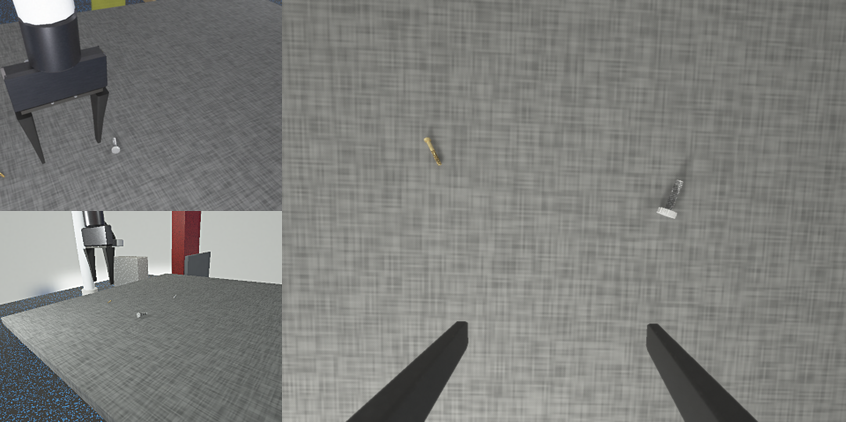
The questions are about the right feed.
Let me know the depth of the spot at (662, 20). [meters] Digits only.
0.238
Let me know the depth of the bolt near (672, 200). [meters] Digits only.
0.238
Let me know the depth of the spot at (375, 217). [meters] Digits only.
0.244
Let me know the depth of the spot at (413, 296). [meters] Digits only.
0.250
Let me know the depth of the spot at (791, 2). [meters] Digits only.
0.240
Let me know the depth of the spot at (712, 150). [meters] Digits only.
0.247
